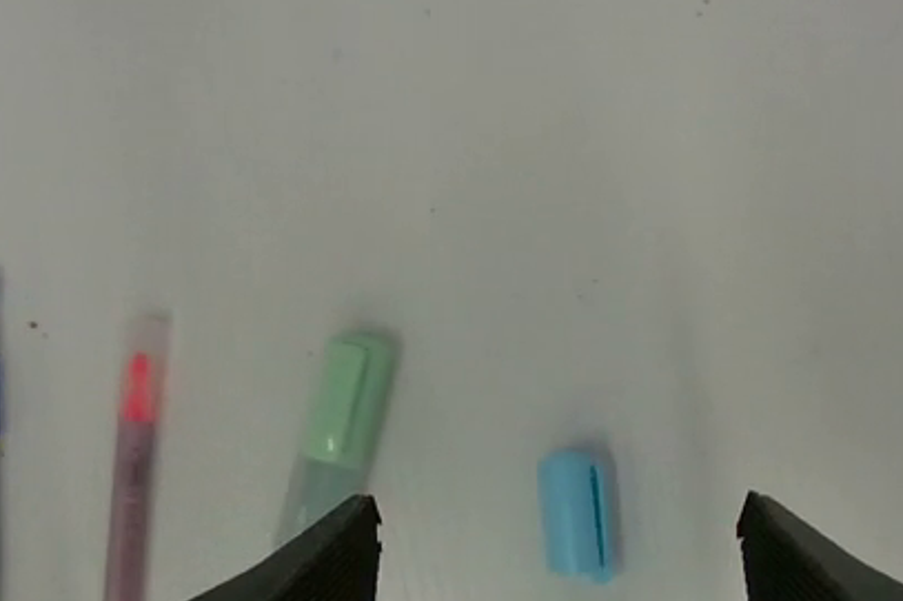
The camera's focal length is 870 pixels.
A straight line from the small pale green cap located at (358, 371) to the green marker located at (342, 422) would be 1.8 centimetres long.
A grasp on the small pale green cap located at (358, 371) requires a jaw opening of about 2.3 centimetres.
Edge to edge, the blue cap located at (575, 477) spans 2.4 centimetres.
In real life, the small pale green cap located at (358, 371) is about 4.6 centimetres long.
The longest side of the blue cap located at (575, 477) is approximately 4.0 centimetres.
